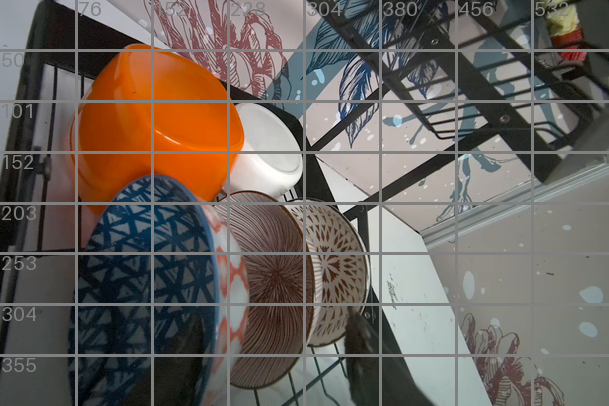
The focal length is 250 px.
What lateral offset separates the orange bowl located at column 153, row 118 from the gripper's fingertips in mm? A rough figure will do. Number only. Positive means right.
-67
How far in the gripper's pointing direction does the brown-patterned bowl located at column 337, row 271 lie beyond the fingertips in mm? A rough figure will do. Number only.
106
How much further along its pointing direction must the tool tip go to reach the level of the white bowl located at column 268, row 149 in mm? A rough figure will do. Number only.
177
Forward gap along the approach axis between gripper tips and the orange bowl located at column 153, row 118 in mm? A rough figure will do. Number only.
79
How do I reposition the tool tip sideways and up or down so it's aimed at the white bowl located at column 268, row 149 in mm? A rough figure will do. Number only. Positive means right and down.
-4, -3
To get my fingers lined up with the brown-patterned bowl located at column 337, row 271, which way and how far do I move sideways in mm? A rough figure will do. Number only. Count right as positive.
59
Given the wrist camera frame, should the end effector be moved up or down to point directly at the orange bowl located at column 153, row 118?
up
